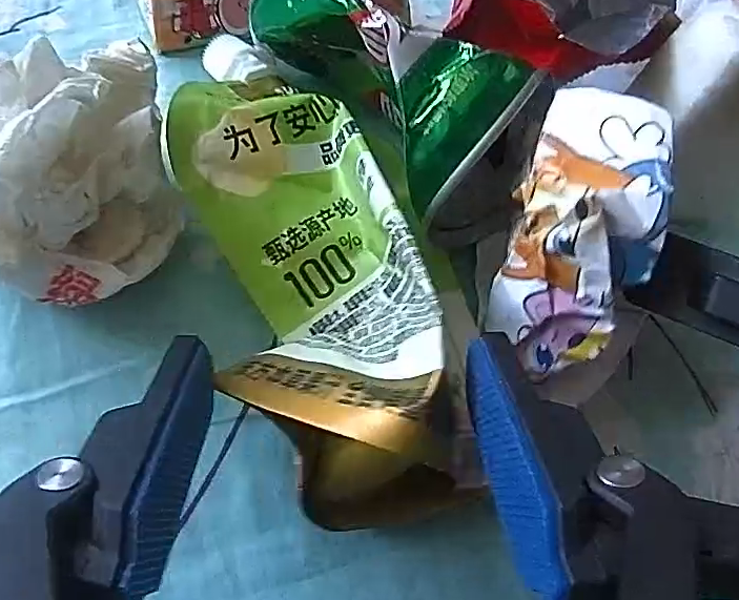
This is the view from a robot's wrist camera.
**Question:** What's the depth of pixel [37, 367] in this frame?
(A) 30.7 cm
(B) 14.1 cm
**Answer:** B

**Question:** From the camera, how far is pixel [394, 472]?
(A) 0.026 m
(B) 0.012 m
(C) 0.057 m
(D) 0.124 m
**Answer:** D

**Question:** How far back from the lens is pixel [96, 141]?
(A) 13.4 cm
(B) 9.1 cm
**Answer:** A

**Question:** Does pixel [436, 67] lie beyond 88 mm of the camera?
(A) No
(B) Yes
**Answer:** B

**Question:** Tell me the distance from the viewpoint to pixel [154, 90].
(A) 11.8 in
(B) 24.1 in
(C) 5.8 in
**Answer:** C

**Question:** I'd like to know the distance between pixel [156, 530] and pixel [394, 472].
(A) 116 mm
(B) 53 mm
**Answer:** B

